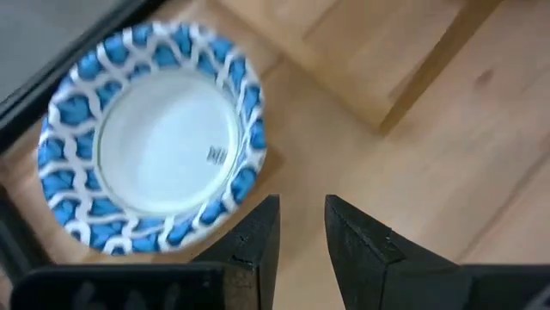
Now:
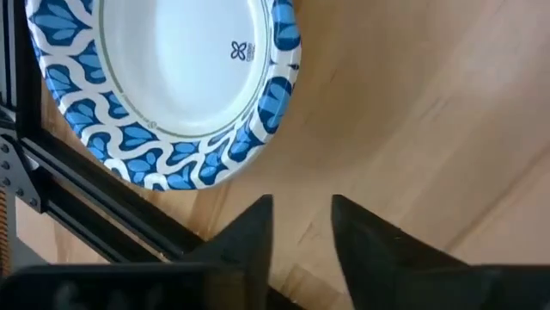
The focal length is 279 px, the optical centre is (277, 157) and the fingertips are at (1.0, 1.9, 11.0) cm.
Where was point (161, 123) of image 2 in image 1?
[131, 201]
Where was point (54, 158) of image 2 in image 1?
out of view
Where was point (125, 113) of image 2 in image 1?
[99, 186]
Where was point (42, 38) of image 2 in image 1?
[57, 117]
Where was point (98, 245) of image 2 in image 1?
out of view
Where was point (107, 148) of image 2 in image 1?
[75, 211]
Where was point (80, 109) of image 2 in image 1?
[61, 176]
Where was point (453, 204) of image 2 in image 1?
out of view
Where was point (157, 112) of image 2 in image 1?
[128, 193]
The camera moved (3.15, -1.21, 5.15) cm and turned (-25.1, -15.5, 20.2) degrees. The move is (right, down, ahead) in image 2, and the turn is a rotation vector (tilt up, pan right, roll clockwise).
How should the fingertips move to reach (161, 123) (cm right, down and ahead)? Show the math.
Same point in image 1: (131, 201)
Lens distortion: small
Corrected for the turn = (131, 201) rotated by (25.1, 15.5, -20.2) degrees = (218, 111)
Disparity in x = 218 − 161 = 57 px
Pixels from centre = 218 − 277 = -59 px
Depth = (focal length × move right − pixels from centre × move ahead) ÷ disparity = (279 × 3.15 − (-59) × 5.15) ÷ 57 = (878.85 − (-303.85)) ÷ 57 = 1182.7 ÷ 57 = 20.7 cm
Right of the camera = (x − centre x) × depth ÷ focal length = (161 − 277) × 20.7 ÷ 279 = -8.6 cm
Down from the camera = (y − centre y) × depth ÷ focal length = (123 − 157) × 20.7 ÷ 279 = -2.5 cm
Offset = (right, down, depth) − fingertips = (-8.6, -2.5, 20.7) − (1.0, 1.9, 11.0) = (-9.6, -4.4, 9.7) cm
Between the fingers? no
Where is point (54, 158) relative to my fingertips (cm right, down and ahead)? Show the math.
Same point in image 1: out of view, so can't triangulate
Depth ≈ 25.3 cm
Right of the camera ≈ -20.5 cm
Down from the camera ≈ 0.0 cm
Offset = (right, down, depth) − fingertips = (-20.5, 0.0, 25.3) − (1.0, 1.9, 11.0) = (-21.5, -1.9, 14.3) cm
Between the fingers? no
